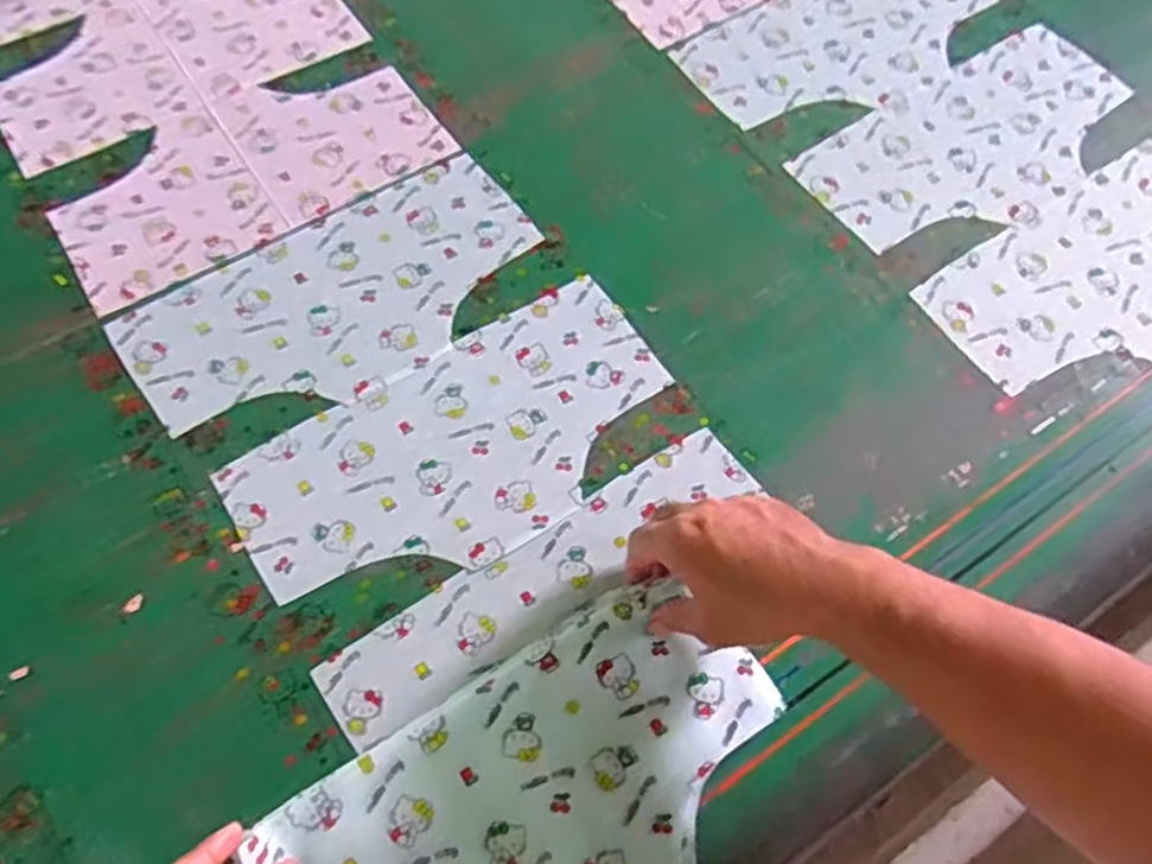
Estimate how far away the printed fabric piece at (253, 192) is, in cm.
72.9
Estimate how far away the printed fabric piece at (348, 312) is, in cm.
67.3
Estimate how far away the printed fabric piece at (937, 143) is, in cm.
76.1
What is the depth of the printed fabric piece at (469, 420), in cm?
62.1
